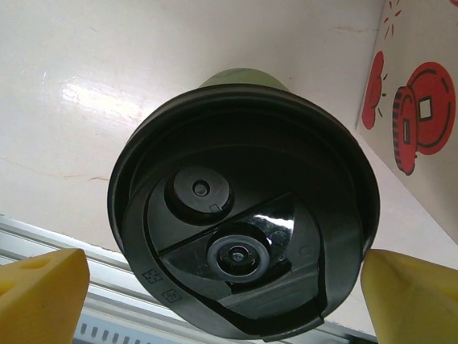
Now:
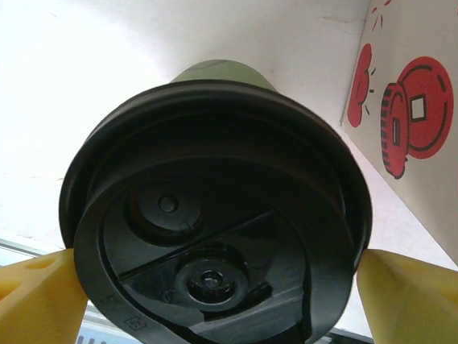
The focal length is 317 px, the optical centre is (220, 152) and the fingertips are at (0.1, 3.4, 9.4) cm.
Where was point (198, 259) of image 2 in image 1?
[227, 235]
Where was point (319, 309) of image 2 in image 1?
[333, 283]
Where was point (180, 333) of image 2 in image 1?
[211, 306]
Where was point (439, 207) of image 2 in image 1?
[446, 198]
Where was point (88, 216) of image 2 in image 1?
[135, 198]
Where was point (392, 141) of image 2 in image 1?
[403, 140]
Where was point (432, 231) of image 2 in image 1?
[440, 221]
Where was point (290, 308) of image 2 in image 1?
[308, 282]
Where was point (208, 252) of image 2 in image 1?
[235, 229]
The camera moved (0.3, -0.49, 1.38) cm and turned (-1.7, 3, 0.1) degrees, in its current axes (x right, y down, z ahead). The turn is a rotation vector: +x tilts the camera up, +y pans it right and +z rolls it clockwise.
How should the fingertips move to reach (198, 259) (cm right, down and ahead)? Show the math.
Match in image 1: (227, 235)
Lens distortion: small
Corrected for the turn = (227, 235) rotated by (1.7, -3, -0.1) degrees = (211, 225)
Disparity in y = 225 - 259 = -34 px
Pixels from centre = 225 - 152 = 73 px
Depth = (focal length * move down - pixels from centre * move ahead) / disparity = (317 * (-0.49) - 73 * 1.38) / (-34) = (-155.33 - 100.74) / (-34) = -256.07 / (-34) = 7.5 cm
Right of the camera = (x - centre x) * depth / focal length = (198 - 220) * 7.5 / 317 = -0.5 cm
Down from the camera = (y - centre y) * depth / focal length = (259 - 152) * 7.5 / 317 = 2.5 cm
From the fingertips = (right, down, depth) - fingertips = (-0.5, 2.5, 7.5) - (0.1, 3.4, 9.4) = (-0.6, -0.9, -1.9) cm
Would closing now pinch that exact spot? maybe
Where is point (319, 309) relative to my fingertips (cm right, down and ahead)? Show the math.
Match in image 1: (333, 283)
Lens distortion: small
Corrected for the turn = (333, 283) rotated by (1.7, -3, -0.1) degrees = (314, 270)
Disparity in y = 270 - 309 = -39 px
Pixels from centre = 270 - 152 = 118 px
Depth = (focal length * move down - pixels from centre * move ahead) / disparity = (317 * (-0.49) - 118 * 1.38) / (-39) = (-155.33 - 162.84) / (-39) = -318.17 / (-39) = 8.2 cm
Right of the camera = (x - centre x) * depth / focal length = (319 - 220) * 8.2 / 317 = 2.6 cm
Down from the camera = (y - centre y) * depth / focal length = (309 - 152) * 8.2 / 317 = 4.1 cm
From the fingertips = (right, down, depth) - fingertips = (2.6, 4.1, 8.2) - (0.1, 3.4, 9.4) = (2.5, 0.7, -1.2) cm
Would closing now pinch that exact spot? maybe
